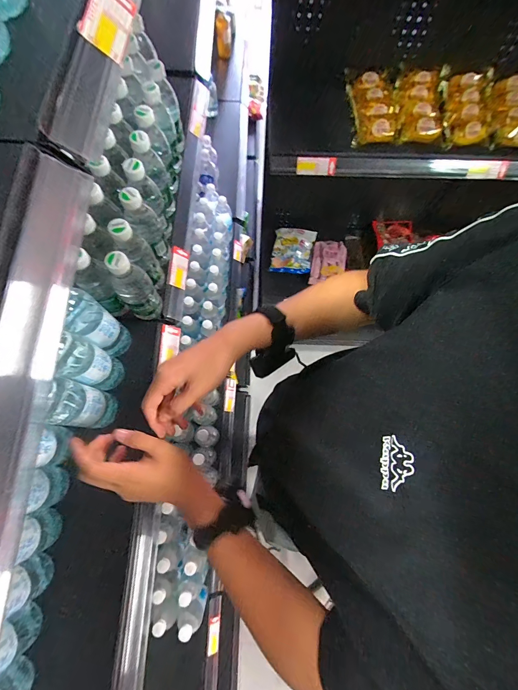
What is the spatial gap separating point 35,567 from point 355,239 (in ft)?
4.303

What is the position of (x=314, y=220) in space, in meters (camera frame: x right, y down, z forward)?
(0.232, -0.526, 1.332)

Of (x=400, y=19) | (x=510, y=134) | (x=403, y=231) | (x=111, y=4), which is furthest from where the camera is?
(x=403, y=231)

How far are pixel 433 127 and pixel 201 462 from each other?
997 millimetres

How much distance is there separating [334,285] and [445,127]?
1.885ft

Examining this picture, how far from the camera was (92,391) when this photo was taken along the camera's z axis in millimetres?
486

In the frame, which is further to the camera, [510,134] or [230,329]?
[510,134]

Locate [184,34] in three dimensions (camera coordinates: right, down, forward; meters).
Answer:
(-0.270, -1.120, 1.138)

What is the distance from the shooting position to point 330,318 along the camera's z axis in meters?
0.470

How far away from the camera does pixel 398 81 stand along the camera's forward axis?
0.734 metres

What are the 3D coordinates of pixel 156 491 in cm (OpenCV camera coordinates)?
(-12.5, 17.8, 38.4)

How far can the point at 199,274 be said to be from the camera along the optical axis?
3.488 ft

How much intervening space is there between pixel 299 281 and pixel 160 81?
77.1cm

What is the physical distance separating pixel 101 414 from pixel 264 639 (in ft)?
1.211

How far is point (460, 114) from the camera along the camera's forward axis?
0.722m

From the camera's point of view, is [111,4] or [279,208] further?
[279,208]

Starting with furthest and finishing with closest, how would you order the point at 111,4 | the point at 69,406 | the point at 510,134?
the point at 510,134 > the point at 69,406 > the point at 111,4

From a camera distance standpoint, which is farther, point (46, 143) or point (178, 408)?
point (178, 408)

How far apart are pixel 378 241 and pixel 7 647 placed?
1.412 meters

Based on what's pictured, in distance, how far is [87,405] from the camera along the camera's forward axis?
1.539 ft

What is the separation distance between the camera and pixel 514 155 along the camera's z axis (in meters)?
0.735

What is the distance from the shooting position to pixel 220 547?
387 mm

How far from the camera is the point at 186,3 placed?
1063mm
